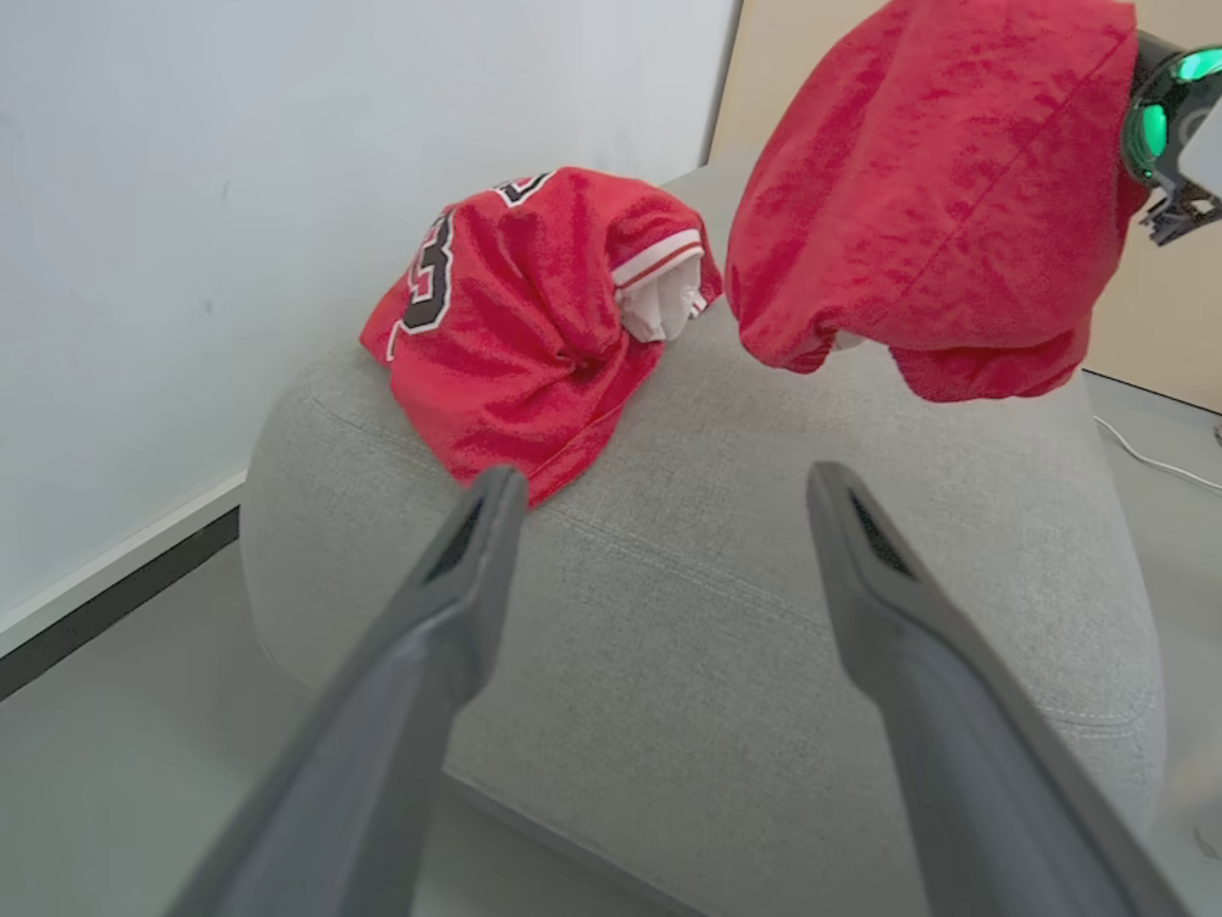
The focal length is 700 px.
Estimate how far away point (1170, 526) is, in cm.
108.2
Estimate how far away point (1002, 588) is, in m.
0.352
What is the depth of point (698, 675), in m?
0.344
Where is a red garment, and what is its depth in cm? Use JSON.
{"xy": [939, 206], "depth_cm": 23.3}
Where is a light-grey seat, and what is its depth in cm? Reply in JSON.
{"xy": [670, 734], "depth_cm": 35.5}
